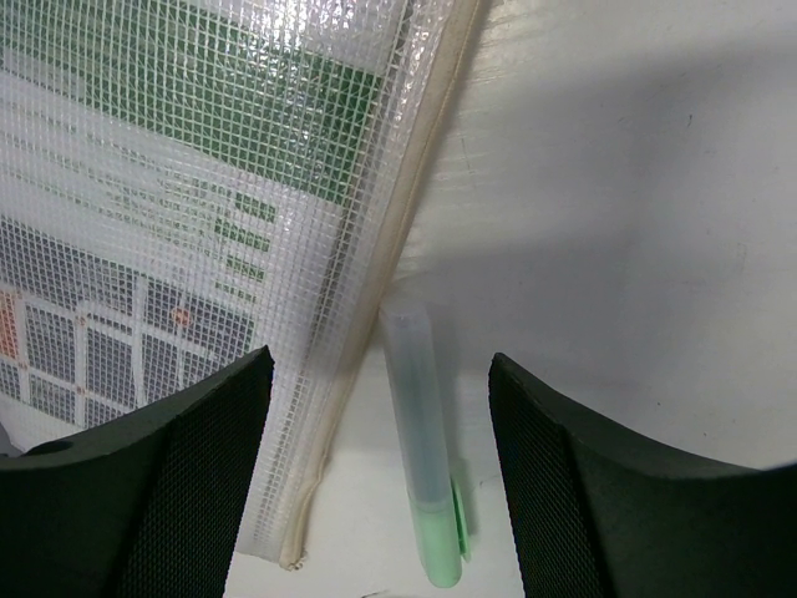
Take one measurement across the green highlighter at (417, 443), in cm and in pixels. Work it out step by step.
Real size ≈ 1.6 cm
Endpoints: (400, 447), (446, 439)
Size in pixels = sqrt((446 - 400)^2 + (447 - 439)^2) = 47 px
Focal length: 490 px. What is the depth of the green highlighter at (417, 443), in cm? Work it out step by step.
Depth = focal length * real size / size in pixels = 490 * 1.6 / 47 = 16.7 cm
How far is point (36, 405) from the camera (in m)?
0.22
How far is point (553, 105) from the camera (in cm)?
13.2
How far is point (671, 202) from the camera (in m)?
0.14
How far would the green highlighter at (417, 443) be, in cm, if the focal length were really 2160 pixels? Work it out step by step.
Depth = focal length * real size / size in pixels = 2160 * 1.6 / 47 = 73.5 cm
